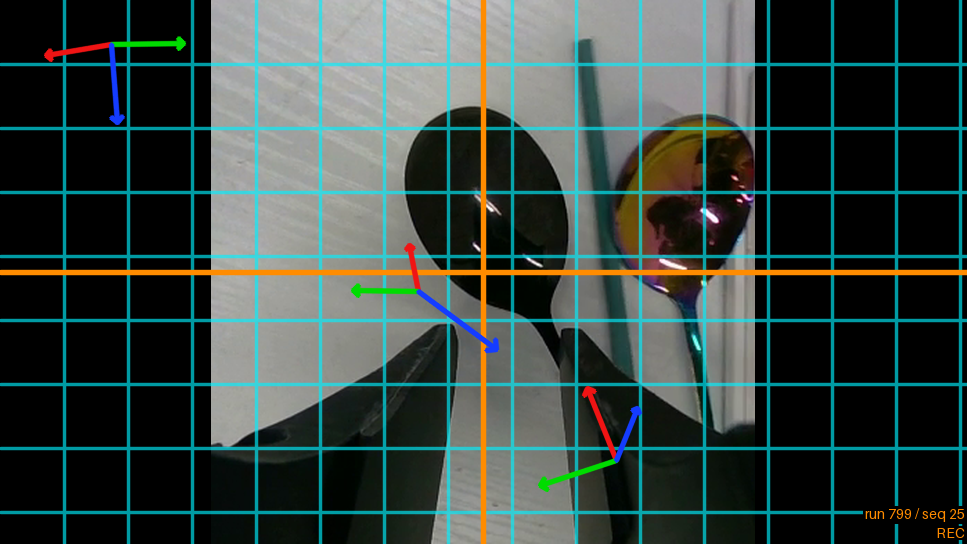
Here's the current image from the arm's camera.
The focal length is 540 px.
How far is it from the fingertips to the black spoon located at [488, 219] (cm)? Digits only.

3.4

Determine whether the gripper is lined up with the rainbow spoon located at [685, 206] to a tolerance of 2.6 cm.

No.

